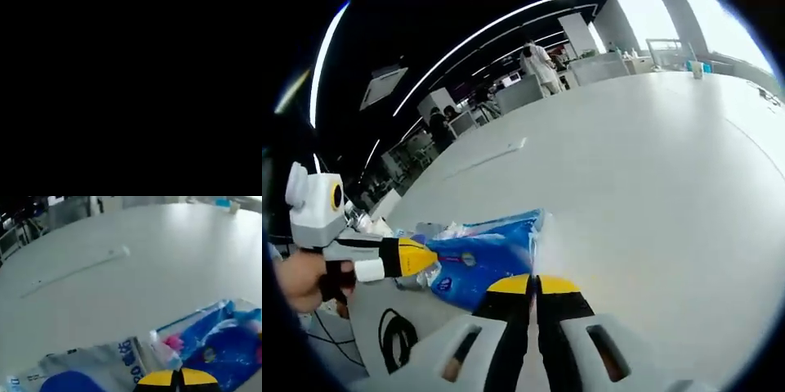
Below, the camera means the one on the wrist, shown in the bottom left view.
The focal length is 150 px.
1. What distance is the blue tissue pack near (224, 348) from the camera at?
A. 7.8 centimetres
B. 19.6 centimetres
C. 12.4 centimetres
C.
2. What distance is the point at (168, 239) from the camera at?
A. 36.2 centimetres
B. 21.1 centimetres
A.
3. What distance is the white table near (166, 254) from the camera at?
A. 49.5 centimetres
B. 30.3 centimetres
B.
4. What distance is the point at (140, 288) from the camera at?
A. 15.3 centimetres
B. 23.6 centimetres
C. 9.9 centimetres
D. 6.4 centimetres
B.
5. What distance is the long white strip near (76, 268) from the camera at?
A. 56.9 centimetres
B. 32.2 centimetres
B.
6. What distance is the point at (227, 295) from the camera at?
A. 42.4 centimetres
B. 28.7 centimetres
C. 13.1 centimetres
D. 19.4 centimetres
D.
